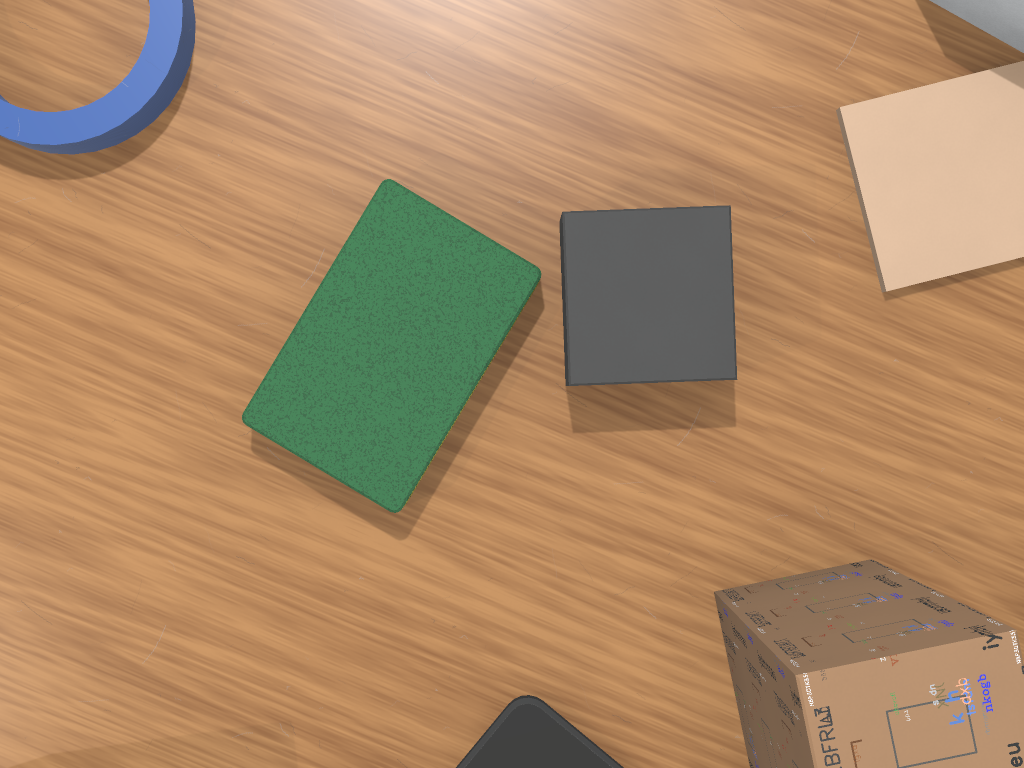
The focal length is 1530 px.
Input: What's the as-the-crow-flies distance from the box at pixel (648, 295) to the sponge at pixel (392, 346), in inches?
Output: 3.9
Input: I'm checking: pixel (104, 499) further than 54 inches from the camera? Reply YES or NO.
Output: NO
Input: Distance of the box at pixel (648, 295) from the lens, in inches?
Output: 22.4
